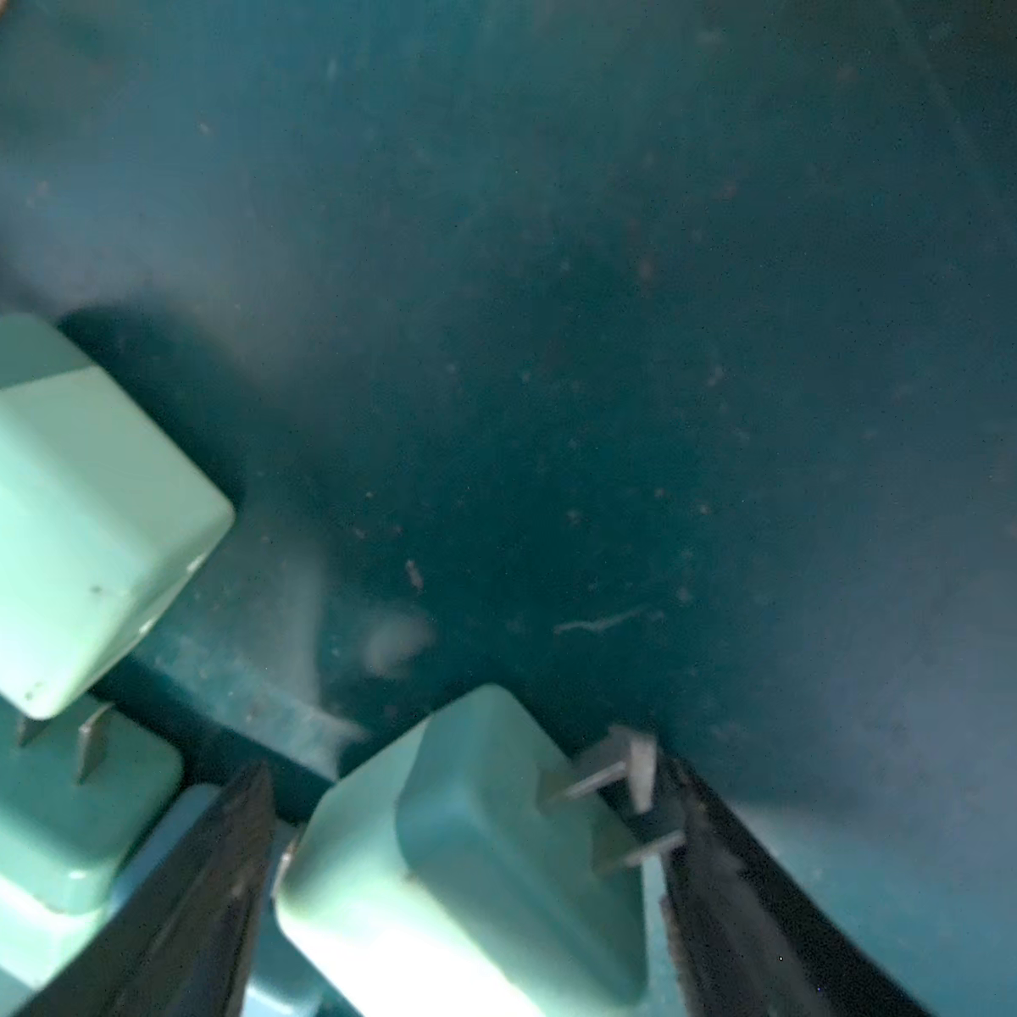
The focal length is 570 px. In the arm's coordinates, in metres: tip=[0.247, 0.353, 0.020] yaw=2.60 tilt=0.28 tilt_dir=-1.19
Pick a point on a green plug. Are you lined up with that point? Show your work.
Green plug: pixel (429, 891)
Going straight down, the gripper lands at: (479, 813)
Gap right in the picture ≈ -0.004 m
Gap up in the picture ≈ 0.006 m, after correcting for the viewing angle (in raw pixels, the point is below the landing spot)
Picture right, in the arm's axes = (cos(yaw), sin(yaw)) = (cos(2.60), sin(2.60)) = (-0.857, 0.516)
Picture up, in the arm's axes = (-sin(yaw), cos(yaw)) = (-0.516, -0.857)
Move = gap right · picture right + gap up · picture up = -0.004 · (-0.857, 0.516) + 0.006 · (-0.516, -0.857) = (0.000, -0.007) m
New position = tip + move = (0.247, 0.353) + (0.000, -0.007) = (0.247, 0.346) m
Length of the move = √(0.000² + (-0.007)²) = 0.007 m
Lined up (within 0.02 m)? 0.007 < 0.02, so yes
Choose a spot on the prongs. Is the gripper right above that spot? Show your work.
Prongs: pixel (602, 780)
Going straight down, the gripper lands at: (479, 813)
Gap right in the picture ≈ 0.019 m
Gap up in the picture ≈ 0.014 m
Picture right, in the arm's axes = (cos(yaw), sin(yaw)) = (cos(2.60), sin(2.60)) = (-0.857, 0.516)
Picture up, in the arm's axes = (-sin(yaw), cos(yaw)) = (-0.516, -0.857)
Move = gap right · picture right + gap up · picture up = 0.019 · (-0.857, 0.516) + 0.014 · (-0.516, -0.857) = (-0.024, -0.002) m
New position = tip + move = (0.247, 0.353) + (-0.024, -0.002) = (0.223, 0.351) m
Length of the move = √((-0.024)² + (-0.002)²) = 0.024 m
Lined up (within 0.02 m)? 0.024 ≥ 0.02, so no
